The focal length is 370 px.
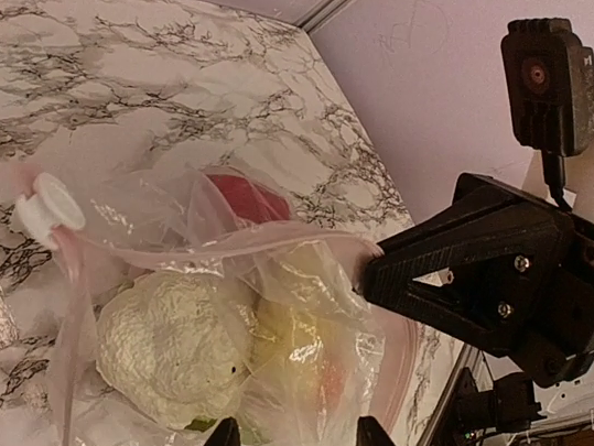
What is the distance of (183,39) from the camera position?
1.367 feet

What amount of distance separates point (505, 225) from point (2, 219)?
29.1 cm

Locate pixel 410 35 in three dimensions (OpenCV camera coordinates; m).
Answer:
(0.213, -0.355, 0.622)

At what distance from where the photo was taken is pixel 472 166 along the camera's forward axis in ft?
2.015

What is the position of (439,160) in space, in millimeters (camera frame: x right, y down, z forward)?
(261, -117, 645)

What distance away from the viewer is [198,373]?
20.3 centimetres

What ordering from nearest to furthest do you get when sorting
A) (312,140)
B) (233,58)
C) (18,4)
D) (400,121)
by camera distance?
(18,4)
(233,58)
(312,140)
(400,121)

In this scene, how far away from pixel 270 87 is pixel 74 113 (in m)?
0.297

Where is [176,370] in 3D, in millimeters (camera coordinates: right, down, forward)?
(-70, 86, 198)

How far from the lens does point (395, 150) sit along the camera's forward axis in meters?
0.689

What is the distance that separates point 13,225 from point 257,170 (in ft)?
0.863

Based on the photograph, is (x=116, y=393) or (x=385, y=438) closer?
(x=385, y=438)

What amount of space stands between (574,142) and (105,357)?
0.838 feet

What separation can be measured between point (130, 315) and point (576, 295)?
0.744 feet

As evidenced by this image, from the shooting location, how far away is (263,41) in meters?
0.554

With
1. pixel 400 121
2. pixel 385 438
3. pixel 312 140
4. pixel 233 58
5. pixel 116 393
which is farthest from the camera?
pixel 400 121

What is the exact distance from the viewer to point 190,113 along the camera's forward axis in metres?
0.373

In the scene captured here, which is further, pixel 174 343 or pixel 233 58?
pixel 233 58

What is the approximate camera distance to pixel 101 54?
0.318 metres

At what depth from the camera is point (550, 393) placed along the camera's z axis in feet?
1.264

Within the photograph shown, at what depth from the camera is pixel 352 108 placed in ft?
2.354

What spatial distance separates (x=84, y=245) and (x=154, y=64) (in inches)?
8.99

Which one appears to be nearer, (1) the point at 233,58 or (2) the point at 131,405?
(2) the point at 131,405
